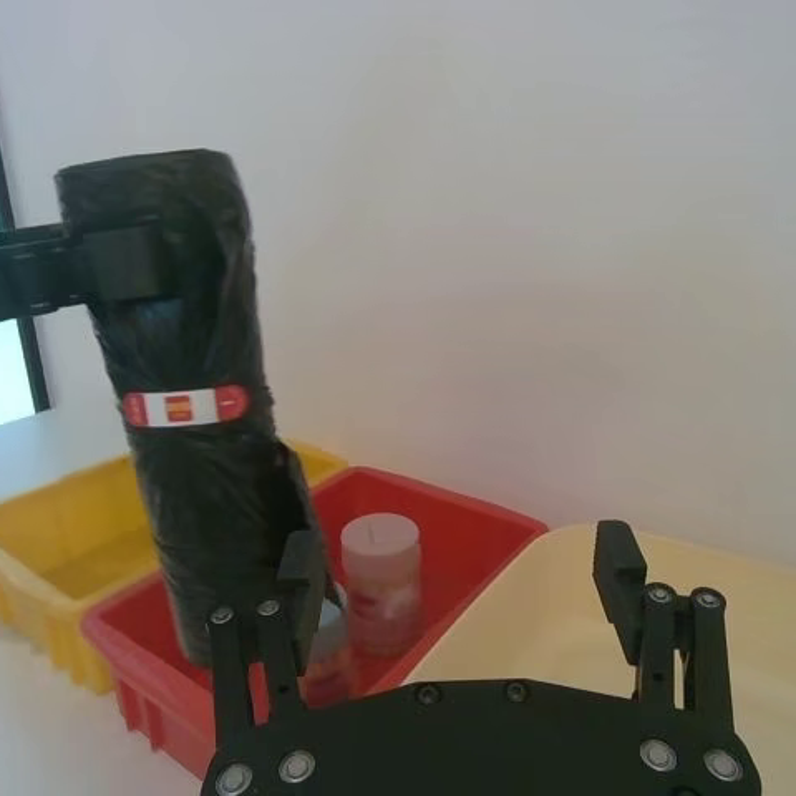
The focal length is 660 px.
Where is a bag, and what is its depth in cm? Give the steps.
Pixel: (188, 417)
Opposite edges: (125, 419), (264, 381)
Size in the image = √((264 − 125)² + (419 − 381)²) = 144 px
True size ≈ 4.3 cm
Distance = focal length × true size ÷ size in the image = 660 × 4.3 ÷ 144 = 19.7 cm
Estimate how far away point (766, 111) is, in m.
0.378
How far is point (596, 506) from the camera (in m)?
0.510
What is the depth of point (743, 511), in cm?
44.6
